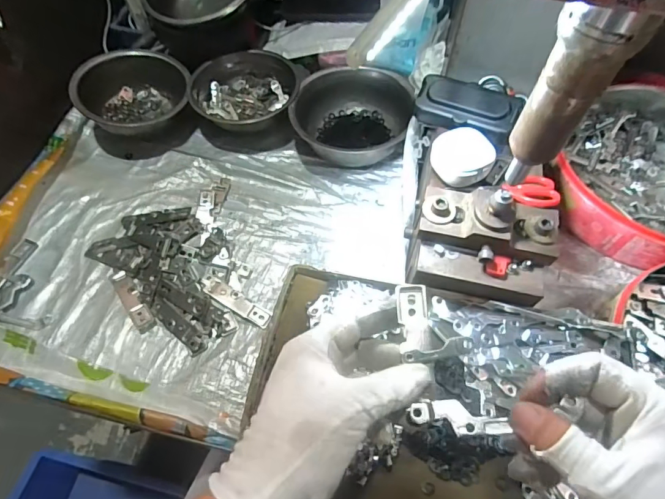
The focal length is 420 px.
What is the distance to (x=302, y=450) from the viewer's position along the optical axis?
0.215 m

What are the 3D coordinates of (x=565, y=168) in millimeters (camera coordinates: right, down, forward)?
(275, -95, 499)

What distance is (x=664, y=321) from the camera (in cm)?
42.7

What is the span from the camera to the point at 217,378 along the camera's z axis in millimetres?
422

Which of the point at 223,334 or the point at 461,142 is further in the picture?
the point at 223,334

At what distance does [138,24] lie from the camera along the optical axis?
62.7 centimetres

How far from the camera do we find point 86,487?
0.954 metres

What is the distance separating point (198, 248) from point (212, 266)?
0.090 feet

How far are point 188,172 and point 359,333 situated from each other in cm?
37.6

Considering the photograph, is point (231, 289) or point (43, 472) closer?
point (231, 289)

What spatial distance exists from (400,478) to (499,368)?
4.74 inches

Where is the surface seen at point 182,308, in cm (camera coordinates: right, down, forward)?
(-16.0, 6.3, 45.3)

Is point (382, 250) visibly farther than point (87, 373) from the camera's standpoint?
Yes

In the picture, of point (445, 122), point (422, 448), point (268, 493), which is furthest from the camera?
point (445, 122)

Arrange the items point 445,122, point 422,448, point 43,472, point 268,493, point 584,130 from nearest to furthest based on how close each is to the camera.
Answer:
point 268,493, point 422,448, point 445,122, point 584,130, point 43,472

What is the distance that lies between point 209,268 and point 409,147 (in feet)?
0.886

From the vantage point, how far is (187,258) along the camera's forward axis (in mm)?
476

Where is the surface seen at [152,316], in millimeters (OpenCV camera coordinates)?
(-193, 72, 455)

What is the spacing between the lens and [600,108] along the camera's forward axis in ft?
1.946

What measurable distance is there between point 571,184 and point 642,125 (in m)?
0.204

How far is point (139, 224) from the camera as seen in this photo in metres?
0.504

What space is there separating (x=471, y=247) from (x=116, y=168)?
46.2cm

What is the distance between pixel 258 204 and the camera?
532 millimetres
